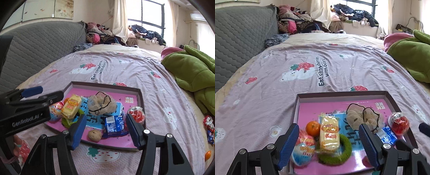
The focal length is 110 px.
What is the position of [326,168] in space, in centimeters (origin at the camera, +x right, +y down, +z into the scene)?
(0.6, 16.2, 16.8)

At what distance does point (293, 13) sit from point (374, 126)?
1973 millimetres

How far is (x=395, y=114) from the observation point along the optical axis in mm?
219

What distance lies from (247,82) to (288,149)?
468mm

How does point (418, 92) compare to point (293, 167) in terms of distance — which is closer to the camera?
point (293, 167)

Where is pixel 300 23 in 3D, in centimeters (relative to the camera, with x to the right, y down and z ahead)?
(-37.9, -107.5, 153.7)

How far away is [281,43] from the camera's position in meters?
1.006

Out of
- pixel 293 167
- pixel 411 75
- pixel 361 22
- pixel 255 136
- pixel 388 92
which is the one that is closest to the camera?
pixel 293 167

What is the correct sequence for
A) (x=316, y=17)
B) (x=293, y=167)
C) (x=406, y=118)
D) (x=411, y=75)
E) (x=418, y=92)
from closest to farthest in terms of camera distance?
1. (x=293, y=167)
2. (x=406, y=118)
3. (x=418, y=92)
4. (x=411, y=75)
5. (x=316, y=17)

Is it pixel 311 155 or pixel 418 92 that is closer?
pixel 311 155

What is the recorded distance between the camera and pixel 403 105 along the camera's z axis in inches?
11.56

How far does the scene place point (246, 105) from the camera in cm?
30.2

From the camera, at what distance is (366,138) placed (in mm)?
86

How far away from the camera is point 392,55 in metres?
0.619

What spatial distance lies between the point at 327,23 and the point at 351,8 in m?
1.193

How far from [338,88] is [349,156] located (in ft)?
0.810

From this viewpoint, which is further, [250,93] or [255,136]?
[250,93]

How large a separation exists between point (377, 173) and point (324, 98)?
0.823 feet

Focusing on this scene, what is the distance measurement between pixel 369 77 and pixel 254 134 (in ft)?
1.545

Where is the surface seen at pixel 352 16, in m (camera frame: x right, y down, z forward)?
(0.724, -1.838, 2.206)

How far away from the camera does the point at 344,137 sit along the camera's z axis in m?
0.208

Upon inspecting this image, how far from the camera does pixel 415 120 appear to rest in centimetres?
23.7

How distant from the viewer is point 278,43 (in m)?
1.024
